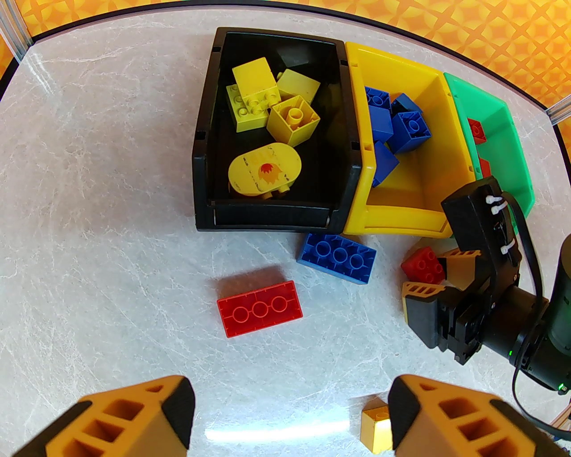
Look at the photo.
Q1. In physical terms, which is narrower: the black bin at x=316, y=205 or the yellow lego at x=292, y=122?
A1. yellow lego

Q2. The yellow lego at x=292, y=122 won't move. To reach it, does the black bin at x=316, y=205 go up or down in the image?
A2. up

Q3. What displacement of the blue brick at x=333, y=254, in camera-frame left/right, up/down and forward/back, would make it coincide with the yellow lego at x=292, y=122? [mm] Roughly is fine. Positive means right and down and forward.
A3. -35, -115, -3

